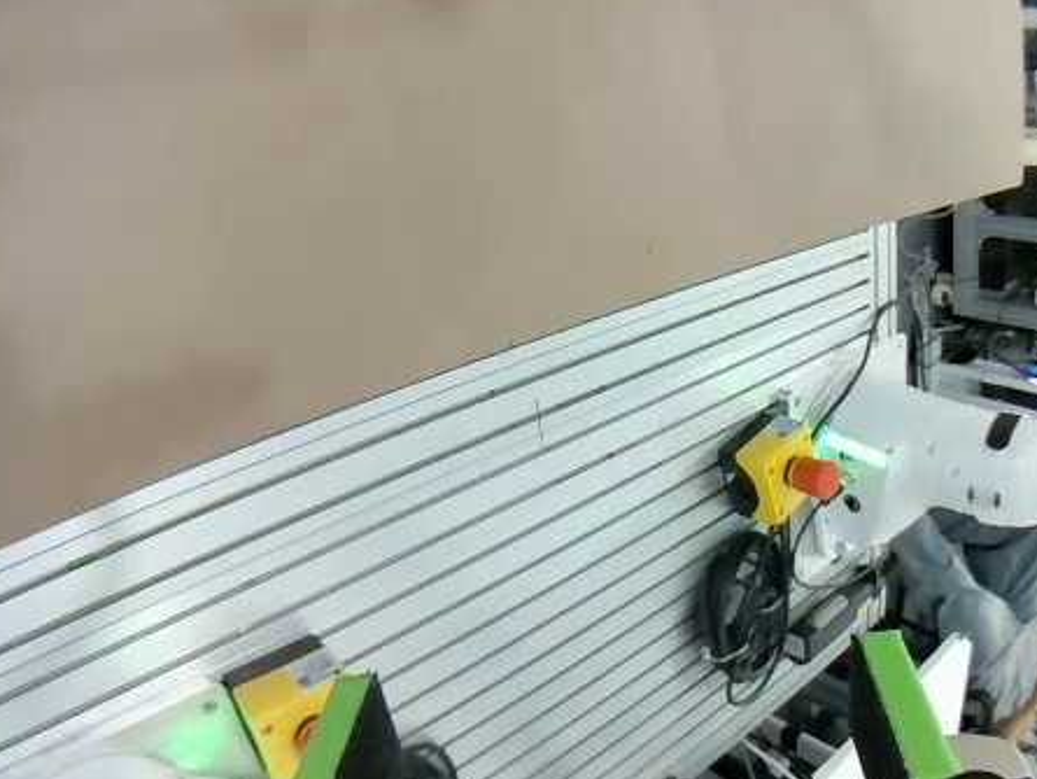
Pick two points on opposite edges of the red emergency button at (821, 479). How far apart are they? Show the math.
Physical span ≈ 5.3 cm
Endpoints: (787, 468), (840, 486)
Span in pixels = √((840 − 787)² + (486 − 468)²) = 56 px
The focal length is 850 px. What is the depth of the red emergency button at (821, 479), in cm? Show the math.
Distance from the camera = focal length × physical span ÷ span in pixels = 850 × 5.3 ÷ 56 = 80.4 cm
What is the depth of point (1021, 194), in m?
2.412
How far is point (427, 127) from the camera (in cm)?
37.4
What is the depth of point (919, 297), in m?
2.520
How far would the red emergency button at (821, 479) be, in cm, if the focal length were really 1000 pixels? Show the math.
Distance from the camera = focal length × physical span ÷ span in pixels = 1000 × 5.3 ÷ 56 = 94.6 cm
